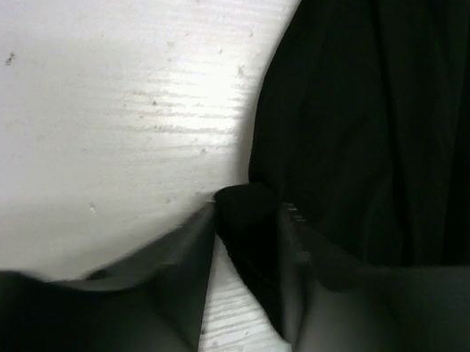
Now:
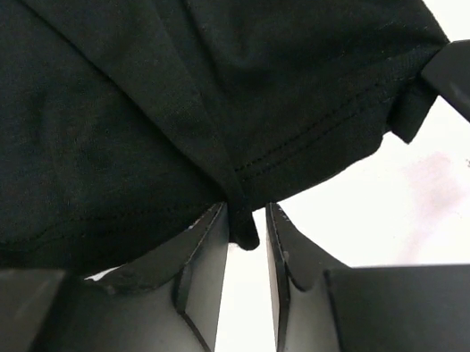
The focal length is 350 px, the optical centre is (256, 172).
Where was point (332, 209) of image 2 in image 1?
out of view
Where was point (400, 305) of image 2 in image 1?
on the gripper
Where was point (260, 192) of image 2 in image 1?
moved
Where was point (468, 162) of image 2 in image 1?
out of view
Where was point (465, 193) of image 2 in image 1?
out of view
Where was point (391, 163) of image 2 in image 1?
out of view
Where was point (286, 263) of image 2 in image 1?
on the gripper
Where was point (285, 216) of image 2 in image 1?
on the gripper
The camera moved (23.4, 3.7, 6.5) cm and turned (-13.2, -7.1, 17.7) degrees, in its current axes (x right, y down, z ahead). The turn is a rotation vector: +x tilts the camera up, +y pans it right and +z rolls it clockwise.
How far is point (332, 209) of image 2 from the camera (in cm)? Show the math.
Same point in image 1: out of view, so can't triangulate
Estimated depth ≈ 18.3 cm
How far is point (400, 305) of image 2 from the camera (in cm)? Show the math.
Same point in image 1: it moves with the camera, so can't triangulate
Estimated depth ≈ 3.1 cm
